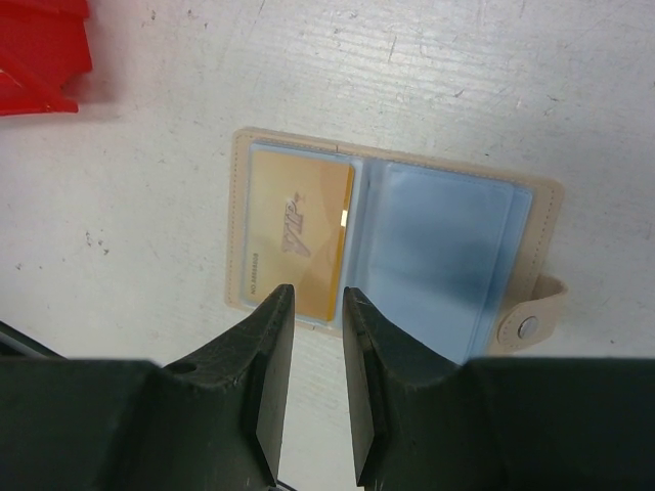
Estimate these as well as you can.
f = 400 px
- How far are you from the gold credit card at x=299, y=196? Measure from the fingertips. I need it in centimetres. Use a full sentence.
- Right now, the gold credit card at x=299, y=196 is 7.4 centimetres from the gripper tips.
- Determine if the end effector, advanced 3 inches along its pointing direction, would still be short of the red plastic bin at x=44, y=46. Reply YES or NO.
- YES.
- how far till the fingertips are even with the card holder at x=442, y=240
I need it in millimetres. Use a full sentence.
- The forward distance from the fingertips along the approach axis to the card holder at x=442, y=240 is 41 millimetres.
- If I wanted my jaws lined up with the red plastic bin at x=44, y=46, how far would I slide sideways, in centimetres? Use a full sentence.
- The lateral shift required before the jaws line up with the red plastic bin at x=44, y=46 is 14.6 centimetres left.
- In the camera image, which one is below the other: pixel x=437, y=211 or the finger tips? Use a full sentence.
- The finger tips appear below pixel x=437, y=211 in the camera image.
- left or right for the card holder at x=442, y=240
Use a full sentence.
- Relative to the end effector, the card holder at x=442, y=240 falls on the right.
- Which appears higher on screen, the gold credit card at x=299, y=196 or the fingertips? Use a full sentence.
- The gold credit card at x=299, y=196 is higher in the 2D image.
